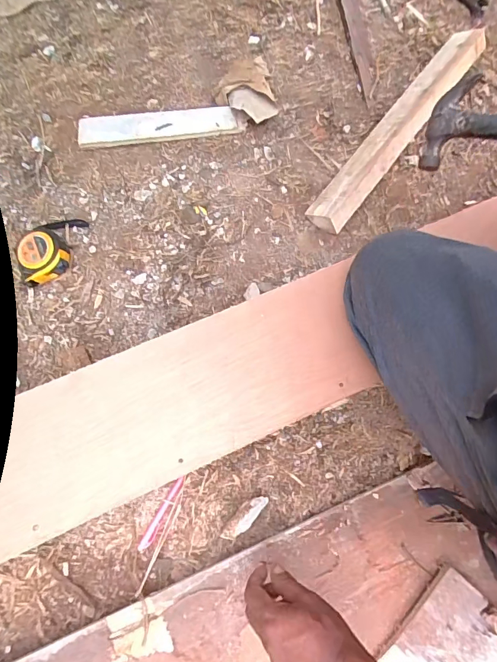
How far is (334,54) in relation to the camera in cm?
85.7

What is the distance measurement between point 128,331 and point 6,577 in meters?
0.380

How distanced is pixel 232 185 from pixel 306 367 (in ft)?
1.229

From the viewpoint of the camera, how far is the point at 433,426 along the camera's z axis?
0.415m

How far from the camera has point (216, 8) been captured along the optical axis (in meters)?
0.945

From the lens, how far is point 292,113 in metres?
0.799

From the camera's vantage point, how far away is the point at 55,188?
75.9cm

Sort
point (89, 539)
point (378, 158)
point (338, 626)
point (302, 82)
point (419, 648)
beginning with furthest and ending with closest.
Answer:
1. point (302, 82)
2. point (378, 158)
3. point (89, 539)
4. point (419, 648)
5. point (338, 626)

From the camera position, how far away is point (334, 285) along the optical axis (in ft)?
1.943

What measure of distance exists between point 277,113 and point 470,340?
1.987 ft

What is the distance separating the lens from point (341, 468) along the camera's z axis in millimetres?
608

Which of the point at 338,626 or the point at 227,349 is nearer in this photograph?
the point at 338,626

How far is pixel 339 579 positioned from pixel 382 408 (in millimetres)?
245

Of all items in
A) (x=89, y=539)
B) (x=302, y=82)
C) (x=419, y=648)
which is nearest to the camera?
(x=419, y=648)

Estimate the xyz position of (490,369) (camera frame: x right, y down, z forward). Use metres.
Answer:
(0.200, 0.032, 0.342)

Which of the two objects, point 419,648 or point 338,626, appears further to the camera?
point 419,648

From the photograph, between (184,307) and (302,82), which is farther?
(302,82)

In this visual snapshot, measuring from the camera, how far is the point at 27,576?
0.565m

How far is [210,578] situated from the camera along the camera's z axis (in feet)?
1.782

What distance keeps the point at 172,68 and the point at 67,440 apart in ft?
2.536

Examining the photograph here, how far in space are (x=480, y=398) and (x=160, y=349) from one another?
38.8 centimetres

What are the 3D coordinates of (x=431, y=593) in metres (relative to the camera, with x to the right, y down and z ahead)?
(0.239, 0.343, 0.538)

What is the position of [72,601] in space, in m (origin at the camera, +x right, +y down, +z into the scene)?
(-0.239, 0.367, 0.559)
